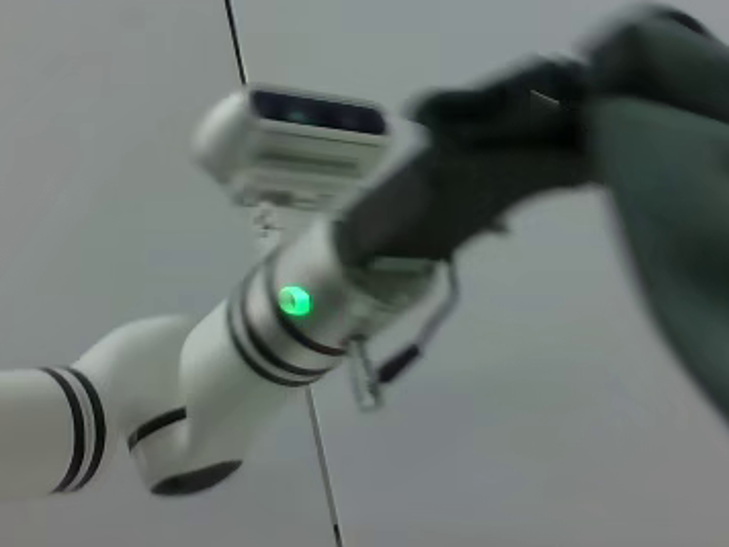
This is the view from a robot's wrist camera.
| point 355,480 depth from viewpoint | 77.5 cm |
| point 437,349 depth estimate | 79.8 cm |
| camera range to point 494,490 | 79.0 cm |
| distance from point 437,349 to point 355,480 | 9.9 cm |
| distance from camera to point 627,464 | 80.8 cm |
